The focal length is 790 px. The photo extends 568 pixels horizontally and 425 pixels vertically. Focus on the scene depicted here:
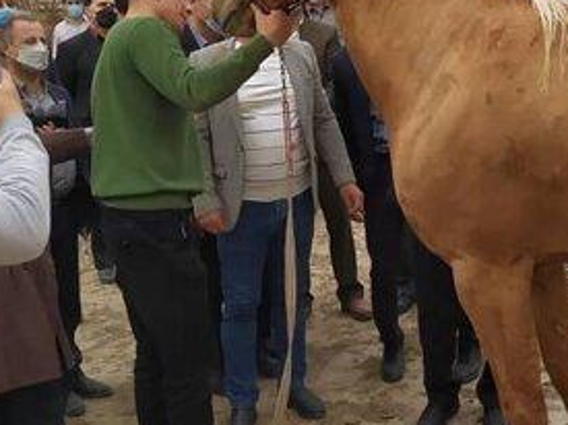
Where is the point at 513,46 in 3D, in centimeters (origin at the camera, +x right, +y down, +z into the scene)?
(69, -50, 230)

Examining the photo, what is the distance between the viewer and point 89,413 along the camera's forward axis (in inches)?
181

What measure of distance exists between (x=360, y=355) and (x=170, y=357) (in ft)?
6.86

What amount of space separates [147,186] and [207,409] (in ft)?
2.79

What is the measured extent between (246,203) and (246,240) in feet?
0.59

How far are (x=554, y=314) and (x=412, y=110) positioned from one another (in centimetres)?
95

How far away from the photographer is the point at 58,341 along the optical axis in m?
3.65

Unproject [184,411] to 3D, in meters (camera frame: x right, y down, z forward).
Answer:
(-0.34, 0.71, 3.00)

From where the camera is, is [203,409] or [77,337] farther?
[77,337]

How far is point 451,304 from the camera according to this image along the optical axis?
3.61 meters

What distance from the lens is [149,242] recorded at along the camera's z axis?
2930mm

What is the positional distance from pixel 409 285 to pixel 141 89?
3091 mm

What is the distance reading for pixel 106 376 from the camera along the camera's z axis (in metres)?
5.07

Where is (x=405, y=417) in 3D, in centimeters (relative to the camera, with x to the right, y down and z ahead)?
(61, 101, 396)

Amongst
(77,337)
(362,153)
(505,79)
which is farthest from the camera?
(77,337)

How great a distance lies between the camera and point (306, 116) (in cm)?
399

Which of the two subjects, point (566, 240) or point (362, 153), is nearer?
point (566, 240)

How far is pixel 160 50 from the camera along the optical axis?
2778 mm

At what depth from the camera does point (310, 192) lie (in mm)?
4105

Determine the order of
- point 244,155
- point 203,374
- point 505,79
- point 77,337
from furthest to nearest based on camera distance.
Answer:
point 77,337 > point 244,155 > point 203,374 > point 505,79

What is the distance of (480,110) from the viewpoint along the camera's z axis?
230cm

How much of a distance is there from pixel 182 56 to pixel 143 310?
92 cm
